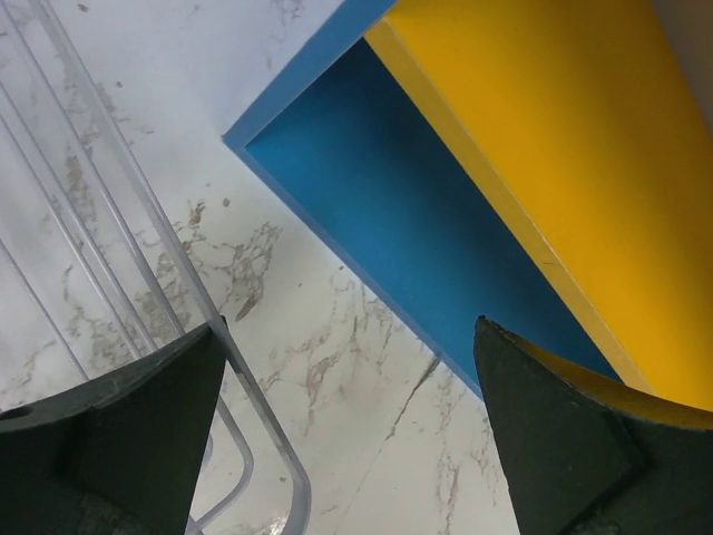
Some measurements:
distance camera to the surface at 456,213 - 0.342 m
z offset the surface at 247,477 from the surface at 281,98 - 0.044 m
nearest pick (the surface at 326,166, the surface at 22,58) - the surface at 22,58
